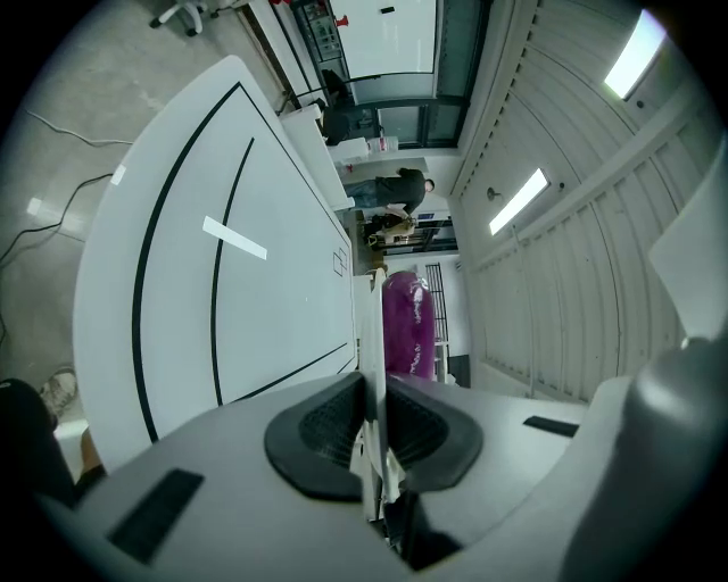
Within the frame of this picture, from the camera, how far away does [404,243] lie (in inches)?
225.38

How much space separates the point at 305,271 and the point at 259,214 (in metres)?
0.16

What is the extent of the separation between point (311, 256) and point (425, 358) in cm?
35.6

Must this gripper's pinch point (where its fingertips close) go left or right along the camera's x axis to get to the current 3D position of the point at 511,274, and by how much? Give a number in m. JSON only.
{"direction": "right", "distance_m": 2.223}

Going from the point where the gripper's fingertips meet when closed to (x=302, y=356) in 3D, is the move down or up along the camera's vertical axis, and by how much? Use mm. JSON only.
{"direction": "down", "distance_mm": 74}

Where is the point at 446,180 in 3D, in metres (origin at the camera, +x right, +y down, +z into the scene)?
(1.727, -2.336, 3.057)

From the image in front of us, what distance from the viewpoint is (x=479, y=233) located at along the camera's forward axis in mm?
2923

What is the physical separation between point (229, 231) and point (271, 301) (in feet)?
0.38

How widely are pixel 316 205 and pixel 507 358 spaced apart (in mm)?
3352

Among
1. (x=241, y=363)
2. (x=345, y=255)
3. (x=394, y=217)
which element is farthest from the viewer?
(x=394, y=217)

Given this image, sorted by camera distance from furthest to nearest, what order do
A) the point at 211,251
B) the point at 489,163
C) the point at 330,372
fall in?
the point at 489,163, the point at 330,372, the point at 211,251

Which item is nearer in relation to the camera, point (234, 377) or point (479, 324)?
point (234, 377)

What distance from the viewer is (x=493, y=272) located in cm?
262.5

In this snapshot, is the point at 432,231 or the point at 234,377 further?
the point at 432,231

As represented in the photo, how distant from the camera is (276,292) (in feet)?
0.85

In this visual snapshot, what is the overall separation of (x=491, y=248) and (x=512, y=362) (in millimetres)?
1943

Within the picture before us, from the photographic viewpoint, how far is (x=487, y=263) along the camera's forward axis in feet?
8.61

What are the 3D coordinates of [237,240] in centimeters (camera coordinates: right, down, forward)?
(-15.8, -6.2, 18.0)

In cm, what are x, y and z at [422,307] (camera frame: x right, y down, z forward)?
(3.8, 1.1, 10.9)

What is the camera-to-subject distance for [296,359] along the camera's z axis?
287 millimetres

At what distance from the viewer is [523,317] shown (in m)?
1.90

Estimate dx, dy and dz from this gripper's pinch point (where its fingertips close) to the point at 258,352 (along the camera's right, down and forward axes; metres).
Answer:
(-0.149, 0.030, 0.091)

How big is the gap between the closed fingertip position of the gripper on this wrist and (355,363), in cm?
63.9

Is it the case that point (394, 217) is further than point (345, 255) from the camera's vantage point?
Yes

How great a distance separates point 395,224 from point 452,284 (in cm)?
342.3

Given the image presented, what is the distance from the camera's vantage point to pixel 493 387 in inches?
101.32

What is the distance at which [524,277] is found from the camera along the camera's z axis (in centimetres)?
177.3
